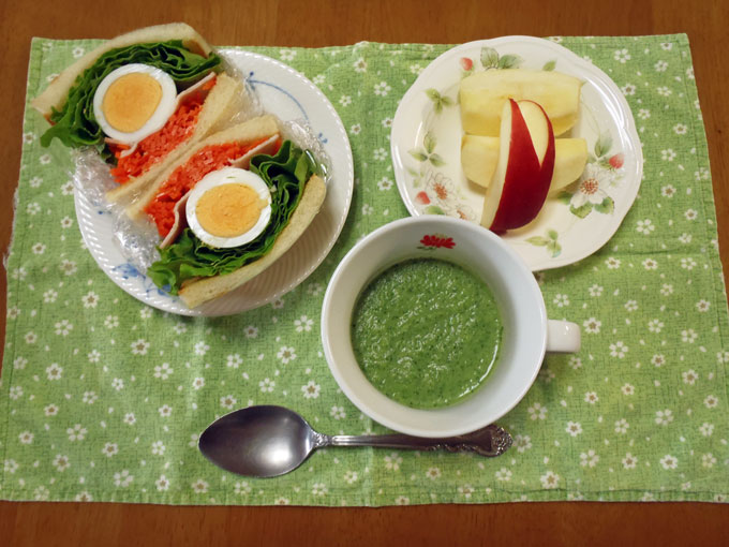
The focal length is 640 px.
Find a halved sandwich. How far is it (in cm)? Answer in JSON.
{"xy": [140, 102], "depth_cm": 38.2}
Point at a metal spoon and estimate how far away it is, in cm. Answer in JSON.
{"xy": [299, 440], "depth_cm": 37.6}
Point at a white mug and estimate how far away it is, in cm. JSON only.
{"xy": [508, 299], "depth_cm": 32.7}
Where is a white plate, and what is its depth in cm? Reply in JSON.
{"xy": [298, 257], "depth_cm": 37.9}
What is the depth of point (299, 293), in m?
0.391
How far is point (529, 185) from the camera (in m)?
0.361
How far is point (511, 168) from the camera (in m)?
0.361
